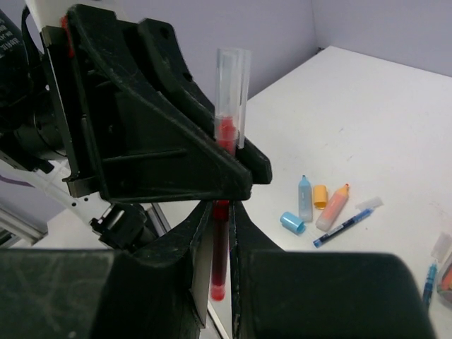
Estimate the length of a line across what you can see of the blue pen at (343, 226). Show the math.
Real size ≈ 11.7 cm
Edge pixels: (314, 245), (372, 209)
Apparent size = sqrt((372 - 314)^2 + (245 - 209)^2) = 68 px
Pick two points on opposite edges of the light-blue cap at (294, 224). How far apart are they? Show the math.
Real size ≈ 4.6 cm
Edge pixels: (281, 216), (304, 230)
Apparent size = sqrt((304 - 281)^2 + (230 - 216)^2) = 27 px
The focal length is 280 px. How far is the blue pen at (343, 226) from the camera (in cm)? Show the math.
Depth = focal length * real size / apparent size = 280 * 11.7 / 68 = 48.2 cm
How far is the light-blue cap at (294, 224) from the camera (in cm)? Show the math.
Depth = focal length * real size / apparent size = 280 * 4.6 / 27 = 47.7 cm
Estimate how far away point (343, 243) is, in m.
0.453
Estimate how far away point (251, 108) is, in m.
0.787
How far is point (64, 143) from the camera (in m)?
0.154
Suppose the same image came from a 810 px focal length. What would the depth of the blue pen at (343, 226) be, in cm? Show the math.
Depth = focal length * real size / apparent size = 810 * 11.7 / 68 = 139.4 cm
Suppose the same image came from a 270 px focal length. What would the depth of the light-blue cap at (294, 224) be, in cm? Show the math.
Depth = focal length * real size / apparent size = 270 * 4.6 / 27 = 46.0 cm
